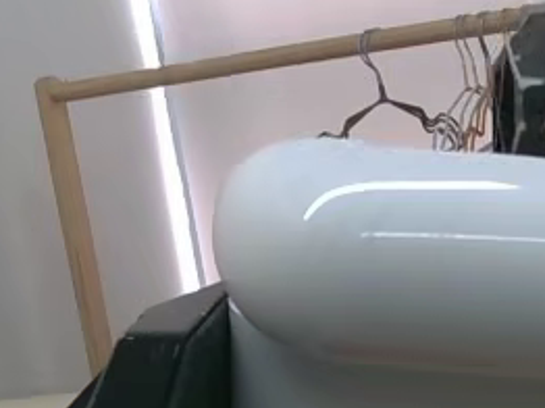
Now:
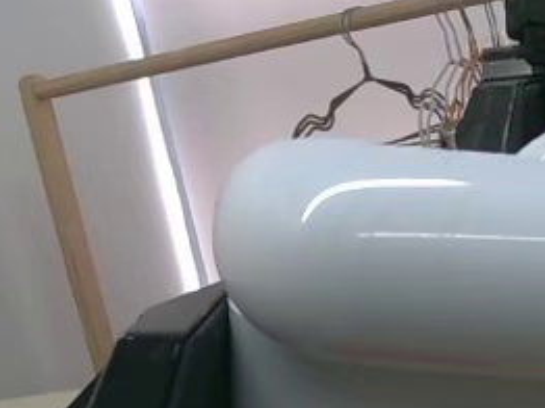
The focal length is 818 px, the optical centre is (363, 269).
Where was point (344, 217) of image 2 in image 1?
moved
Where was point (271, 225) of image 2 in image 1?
moved
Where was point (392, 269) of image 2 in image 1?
moved
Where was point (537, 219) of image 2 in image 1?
moved
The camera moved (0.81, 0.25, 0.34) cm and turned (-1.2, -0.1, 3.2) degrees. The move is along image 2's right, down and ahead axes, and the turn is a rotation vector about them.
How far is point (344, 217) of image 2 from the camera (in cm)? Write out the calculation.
In image 1: it moved, so can't triangulate
Depth ≈ 7.4 cm
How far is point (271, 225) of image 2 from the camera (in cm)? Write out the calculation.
In image 1: it moved, so can't triangulate
Depth ≈ 7.4 cm
